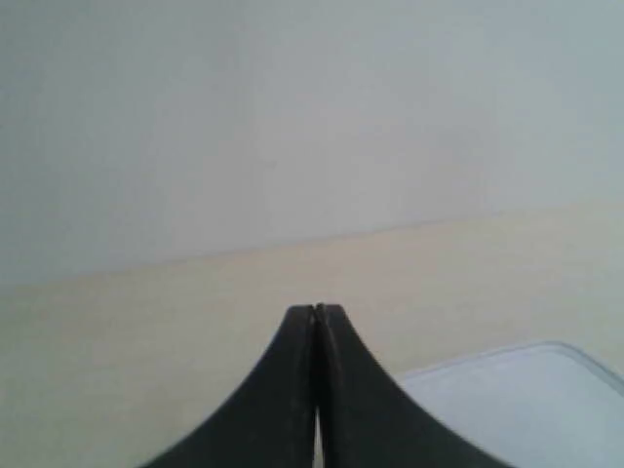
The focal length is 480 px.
distance the white container at 517,389 and the spot at 416,202
Use millimetres. Return JSON. -> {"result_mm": 369}
If I'm looking through this camera, how far away is the white container at 517,389, in millimetres? Return JSON. -> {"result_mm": 421}
The spot at 377,58 and the spot at 463,163: distance, in millimetres? Return JSON. -> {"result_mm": 220}
Is the spot at 134,141 nearer to the point the photo was taken from than the spot at 409,427? Return JSON. -> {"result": false}
